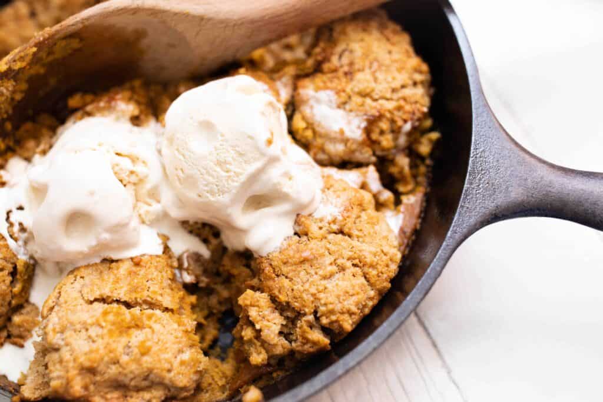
Would the ice cream scoop seen at x=237, y=165 go between two walls 3cm apart?
1) Yes
2) No
2)
Measure the ice cream scoop seen at x=237, y=165 to the baked crumb seen at x=320, y=278, straight line.
1) 5cm
2) 15cm
3) 7cm
4) 10cm
1)
What's the camera's distance to the ice cream scoop seen at x=237, y=165?
1) 19cm
2) 28cm
2)
What is the real-world size of the baked crumb seen at x=320, y=278 at its longest?
1) 7cm
2) 2cm
3) 4cm
4) 12cm
1)
What distance separates the baked crumb seen at x=320, y=278 from the camera?
1) 29cm
2) 18cm
1)
